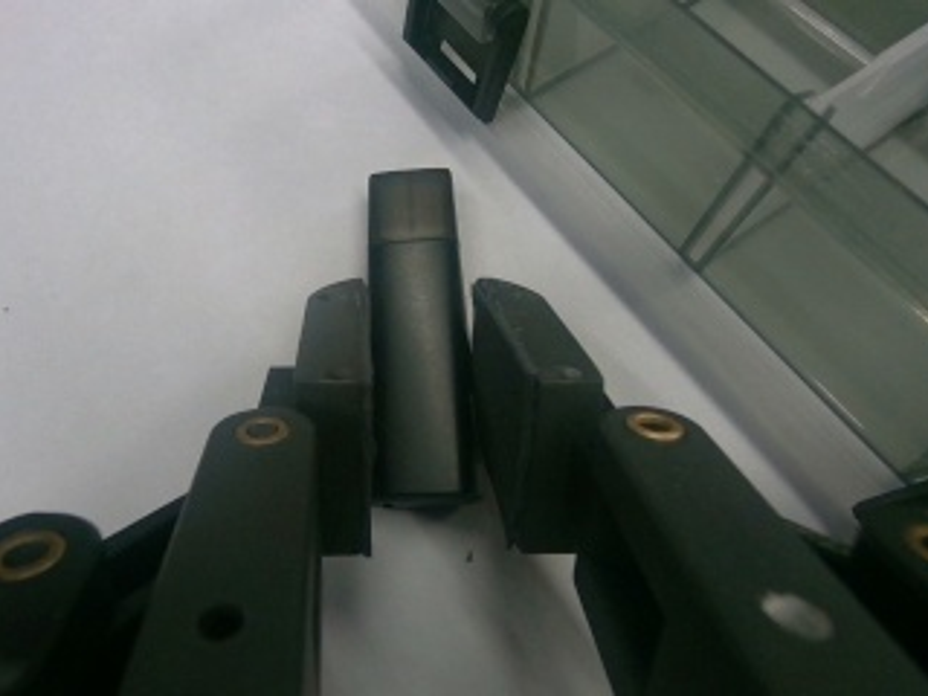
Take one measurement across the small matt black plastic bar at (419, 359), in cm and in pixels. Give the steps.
Physical size ~ 5.4 cm
Edges: (412, 169), (426, 505)
Size in pixels = sqrt((426 - 412)**2 + (505 - 169)**2) = 336 px
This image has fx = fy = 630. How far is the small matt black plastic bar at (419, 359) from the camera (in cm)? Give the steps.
Depth = focal length * physical size / size in pixels = 630 * 5.4 / 336 = 10.1 cm
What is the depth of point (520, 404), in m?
0.08
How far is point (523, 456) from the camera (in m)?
0.08
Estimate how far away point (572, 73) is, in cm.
10.7
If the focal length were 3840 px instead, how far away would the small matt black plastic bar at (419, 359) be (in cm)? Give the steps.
Depth = focal length * physical size / size in pixels = 3840 * 5.4 / 336 = 61.7 cm
